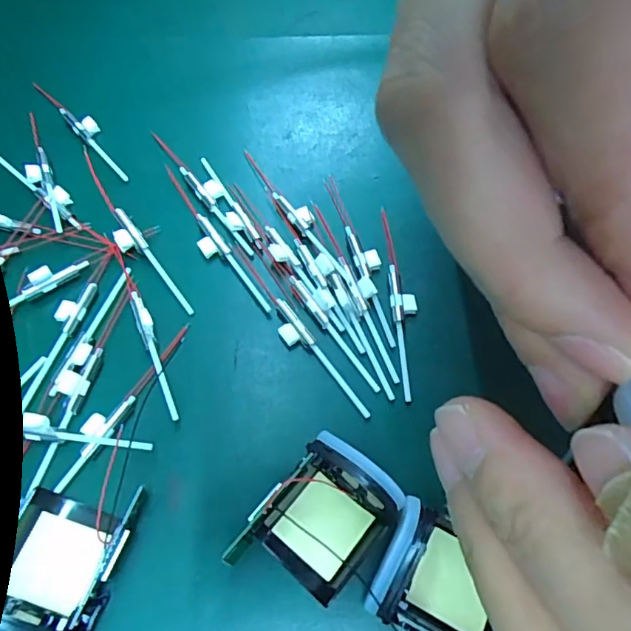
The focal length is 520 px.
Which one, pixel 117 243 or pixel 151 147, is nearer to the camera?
pixel 117 243

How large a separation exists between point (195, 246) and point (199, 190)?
3.0 cm

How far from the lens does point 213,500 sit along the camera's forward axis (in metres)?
0.18

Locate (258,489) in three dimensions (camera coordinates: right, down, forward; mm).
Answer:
(-21, 63, 187)

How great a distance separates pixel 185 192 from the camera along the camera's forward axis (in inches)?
9.51

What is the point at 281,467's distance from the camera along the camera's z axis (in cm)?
19.1

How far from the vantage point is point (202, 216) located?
9.23 inches

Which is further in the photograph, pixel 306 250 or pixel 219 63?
pixel 219 63

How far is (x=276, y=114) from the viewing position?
0.27 meters

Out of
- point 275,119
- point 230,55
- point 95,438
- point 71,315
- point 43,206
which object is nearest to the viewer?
point 95,438

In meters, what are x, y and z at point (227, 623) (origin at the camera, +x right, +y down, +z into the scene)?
(-0.028, 0.097, 0.165)

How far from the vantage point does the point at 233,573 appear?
173 mm

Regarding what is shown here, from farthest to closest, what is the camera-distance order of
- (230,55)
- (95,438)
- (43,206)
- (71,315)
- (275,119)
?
(230,55) → (275,119) → (43,206) → (71,315) → (95,438)

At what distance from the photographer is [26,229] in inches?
9.05

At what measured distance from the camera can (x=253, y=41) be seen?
29.8cm

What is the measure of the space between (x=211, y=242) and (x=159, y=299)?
3.3 cm

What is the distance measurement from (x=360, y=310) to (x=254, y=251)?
0.179 feet

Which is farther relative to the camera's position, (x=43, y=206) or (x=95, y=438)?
(x=43, y=206)

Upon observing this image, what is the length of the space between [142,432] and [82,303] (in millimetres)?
62

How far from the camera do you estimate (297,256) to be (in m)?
0.23

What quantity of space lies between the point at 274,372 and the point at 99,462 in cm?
7.1

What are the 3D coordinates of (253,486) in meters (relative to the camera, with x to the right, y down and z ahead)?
(-0.022, 0.062, 0.188)

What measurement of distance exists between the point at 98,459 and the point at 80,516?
19 mm
